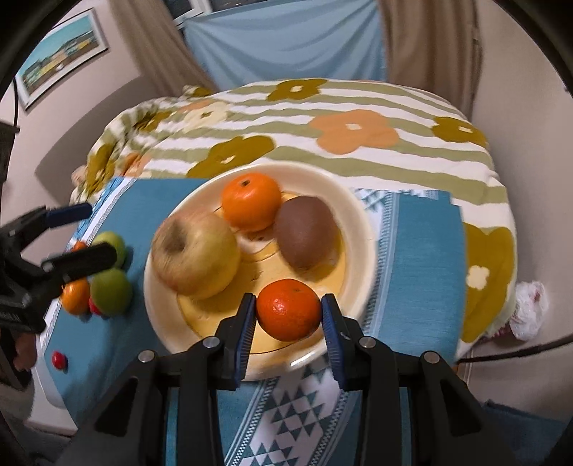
Check: the apple near (x=195, y=251) nearer than 300 millimeters to camera? Write 1 for yes and 0 for no.
1
How far from the camera would you say pixel (x=365, y=323) is? Report lengths in millimetres. Tell me briefly.
Its depth is about 148 millimeters.
Is the mandarin near (x=288, y=308) less than 49 millimeters out from the lens? Write 1 for yes and 0 for no.
0
How far back from the lens is pixel (x=299, y=277)? Report lengths in millimetres. Tell me briefly.
Somewhere near 175 millimeters.
When you look at this picture and think about how far things are from the camera, which would you say is nearer, pixel (x=423, y=150) or the plate near (x=353, y=215)? Tell me briefly.
the plate near (x=353, y=215)
